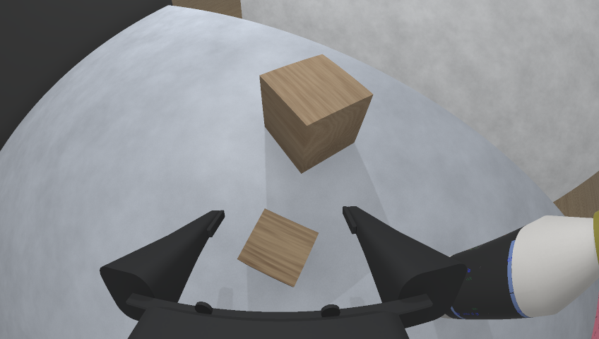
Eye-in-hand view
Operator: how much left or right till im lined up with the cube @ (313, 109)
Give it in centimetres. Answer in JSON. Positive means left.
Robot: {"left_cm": -2}
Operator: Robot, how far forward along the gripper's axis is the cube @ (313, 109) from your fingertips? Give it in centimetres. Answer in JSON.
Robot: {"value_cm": 2}
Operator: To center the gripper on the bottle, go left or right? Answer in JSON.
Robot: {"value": "right"}
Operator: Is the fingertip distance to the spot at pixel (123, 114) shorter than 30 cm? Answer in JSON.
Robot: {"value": true}
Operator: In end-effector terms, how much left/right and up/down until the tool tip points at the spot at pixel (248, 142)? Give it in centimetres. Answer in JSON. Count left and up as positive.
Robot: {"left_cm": 3, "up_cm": 3}
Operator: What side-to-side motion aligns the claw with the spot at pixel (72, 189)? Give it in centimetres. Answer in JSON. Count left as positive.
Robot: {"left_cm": 24}
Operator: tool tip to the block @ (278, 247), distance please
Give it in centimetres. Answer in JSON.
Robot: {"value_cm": 2}
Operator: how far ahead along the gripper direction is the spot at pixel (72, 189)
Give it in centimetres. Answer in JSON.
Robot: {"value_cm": 3}
